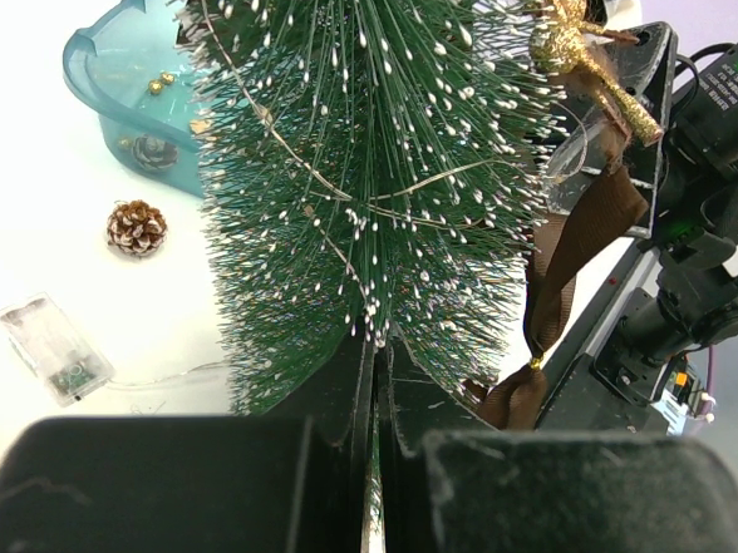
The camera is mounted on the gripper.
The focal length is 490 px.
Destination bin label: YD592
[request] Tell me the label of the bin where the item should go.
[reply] The destination bin label is YD592.
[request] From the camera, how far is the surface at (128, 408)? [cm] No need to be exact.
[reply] 33 cm.
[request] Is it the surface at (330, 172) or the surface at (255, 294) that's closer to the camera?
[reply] Closer: the surface at (330, 172)
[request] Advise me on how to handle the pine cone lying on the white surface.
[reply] Grip it gently around its middle so that its scales don't snap off.
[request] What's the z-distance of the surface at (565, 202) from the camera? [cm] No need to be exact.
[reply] The depth is 20 cm.
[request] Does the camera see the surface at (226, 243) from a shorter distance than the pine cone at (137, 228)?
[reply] yes
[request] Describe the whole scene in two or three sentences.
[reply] A green artificial tree with white-tipped bristles and a thin wire wound across it fills the middle of the view, just beyond the dark gripper fingers. On the white surface to the left are a translucent teal container, a pine cone and a small clear box with a thin wire. On the right are a brown ribbon, a glittery gold decoration and some black robotic equipment with cables.
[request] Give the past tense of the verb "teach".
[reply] The past tense of "teach" is "taught".
